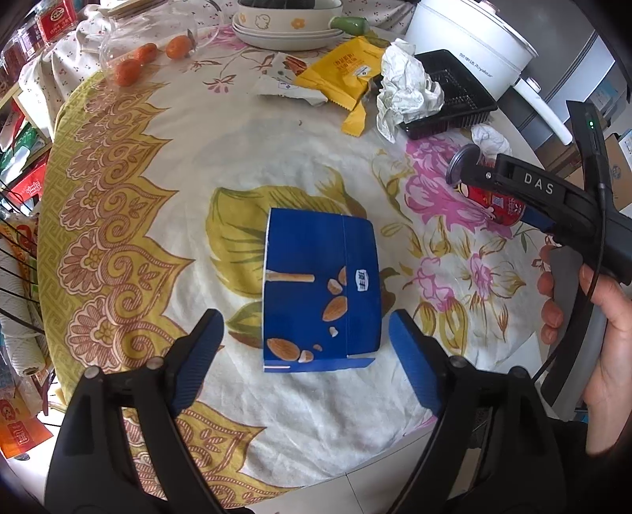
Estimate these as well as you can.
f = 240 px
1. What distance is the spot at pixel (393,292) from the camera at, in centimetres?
16.6 cm
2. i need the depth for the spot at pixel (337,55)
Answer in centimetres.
20.7 cm
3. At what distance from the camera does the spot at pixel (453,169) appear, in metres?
0.182 m
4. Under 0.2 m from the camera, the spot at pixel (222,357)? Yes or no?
Yes
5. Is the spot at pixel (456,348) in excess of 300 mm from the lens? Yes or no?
No
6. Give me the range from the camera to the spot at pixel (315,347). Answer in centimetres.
12.6 cm
